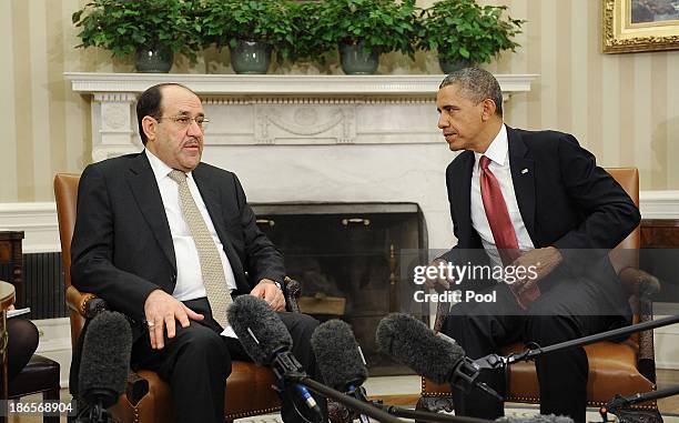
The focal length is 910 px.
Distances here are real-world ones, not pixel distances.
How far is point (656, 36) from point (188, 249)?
3.27 meters

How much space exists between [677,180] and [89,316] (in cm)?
363

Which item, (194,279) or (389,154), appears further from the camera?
(389,154)

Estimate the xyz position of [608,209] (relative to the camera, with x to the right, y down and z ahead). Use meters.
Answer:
(0.89, -0.01, 3.01)

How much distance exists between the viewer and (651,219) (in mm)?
4617

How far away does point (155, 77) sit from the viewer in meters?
4.66

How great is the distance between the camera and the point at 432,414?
1.14 meters

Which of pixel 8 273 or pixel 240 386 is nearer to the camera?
pixel 240 386

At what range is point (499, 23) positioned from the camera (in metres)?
4.91

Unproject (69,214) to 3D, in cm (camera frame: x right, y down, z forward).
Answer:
(-98, 1, 329)

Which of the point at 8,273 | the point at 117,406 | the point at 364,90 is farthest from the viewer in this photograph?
the point at 364,90

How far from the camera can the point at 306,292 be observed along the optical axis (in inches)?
195

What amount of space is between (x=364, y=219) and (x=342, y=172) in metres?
0.30

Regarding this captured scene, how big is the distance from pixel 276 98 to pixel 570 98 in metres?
1.73

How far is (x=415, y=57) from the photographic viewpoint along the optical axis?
5184mm

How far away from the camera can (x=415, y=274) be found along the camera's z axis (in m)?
3.30

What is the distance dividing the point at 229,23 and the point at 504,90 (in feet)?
5.06

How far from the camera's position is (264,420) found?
3.97 metres

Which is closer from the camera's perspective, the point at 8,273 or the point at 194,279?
the point at 194,279

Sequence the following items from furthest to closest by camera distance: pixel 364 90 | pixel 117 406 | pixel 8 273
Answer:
pixel 364 90
pixel 8 273
pixel 117 406

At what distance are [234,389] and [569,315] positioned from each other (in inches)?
42.6

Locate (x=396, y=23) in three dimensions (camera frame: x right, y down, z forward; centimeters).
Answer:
(30, -98, 475)

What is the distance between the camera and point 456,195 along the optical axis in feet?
10.6
